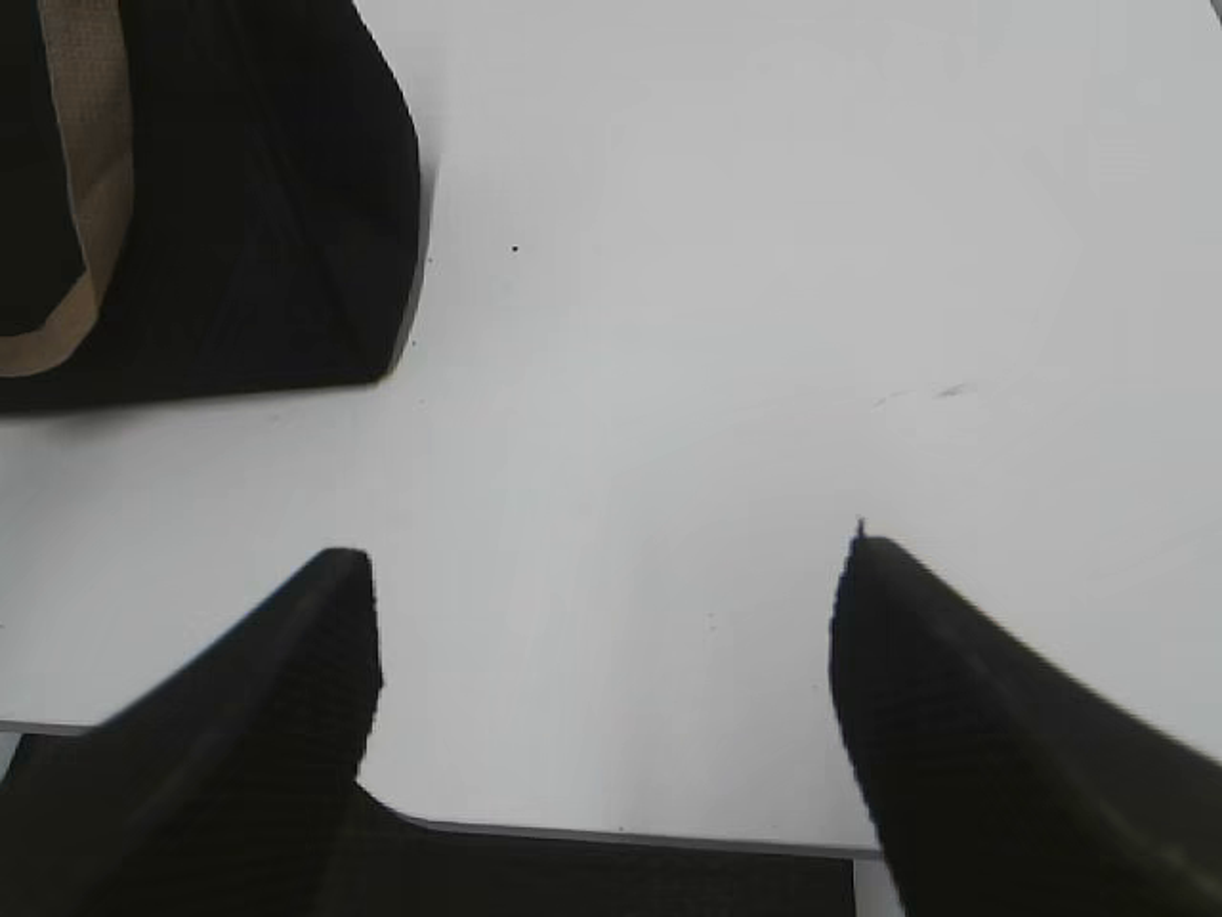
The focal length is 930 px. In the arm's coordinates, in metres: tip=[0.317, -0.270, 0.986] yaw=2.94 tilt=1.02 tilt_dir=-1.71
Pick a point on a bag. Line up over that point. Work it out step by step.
Bag: pixel (210, 161)
Where the gripper would land: (666, 890)
Gap right in the picture ≈ -0.154 m
Gap up in the picture ≈ 0.235 m
Picture right, in the arm's axes = (cos(yaw), sin(yaw)) = (cos(2.94), sin(2.94)) = (-0.980, 0.200)
Picture up, in the arm's axes = (-sin(yaw), cos(yaw)) = (-0.200, -0.980)
Move = gap right × picture right + gap up × picture up = -0.154 × (-0.980, 0.200) + 0.235 × (-0.200, -0.980) = (0.104, -0.261) m
Target = tip + move = (0.317, -0.270) + (0.104, -0.261) = (0.421, -0.531) m
Length of the move = √(0.104² + (-0.261)²) = 0.281 m
Lined up to begin with (within 0.02 m)? 0.281 ≥ 0.02, so no
